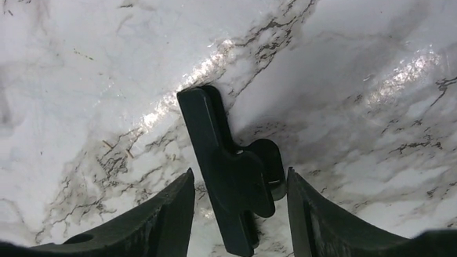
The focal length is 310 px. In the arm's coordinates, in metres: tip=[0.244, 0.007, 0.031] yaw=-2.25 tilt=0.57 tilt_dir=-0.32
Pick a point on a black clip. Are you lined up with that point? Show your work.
Black clip: pixel (244, 178)
Where the gripper would land: (241, 178)
Gap right in the image: about 0.001 m
Gap up in the image: about 0.000 m
Image right, in the arm's axes = (cos(yaw), sin(yaw)) = (cos(-2.25), sin(-2.25)) = (-0.628, -0.778)
Image up, in the arm's axes = (-sin(yaw), cos(yaw)) = (0.778, -0.628)
Move = gap right * image right + gap up * image up = 0.001 * (-0.628, -0.778) + 0.000 * (0.778, -0.628) = (-0.001, -0.001) m
Target = tip + move = (0.244, 0.007) + (-0.001, -0.001) = (0.243, 0.006) m
Length of the move = sqrt((-0.001)^2 + (-0.001)^2) = 0.001 m
Lined up (within 0.02 m)? 0.001 < 0.02, so yes
